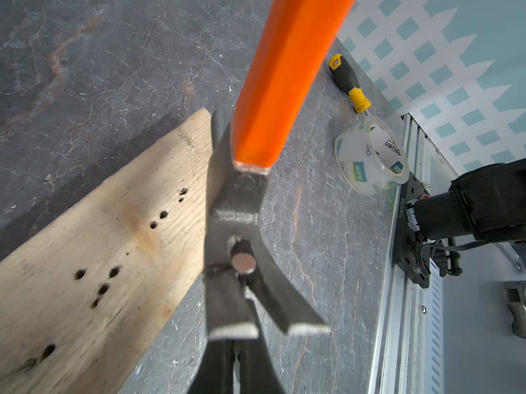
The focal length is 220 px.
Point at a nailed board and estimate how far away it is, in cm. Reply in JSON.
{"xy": [21, 335], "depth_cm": 9.7}
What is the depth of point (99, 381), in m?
0.10
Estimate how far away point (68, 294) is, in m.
0.11
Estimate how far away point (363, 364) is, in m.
0.23
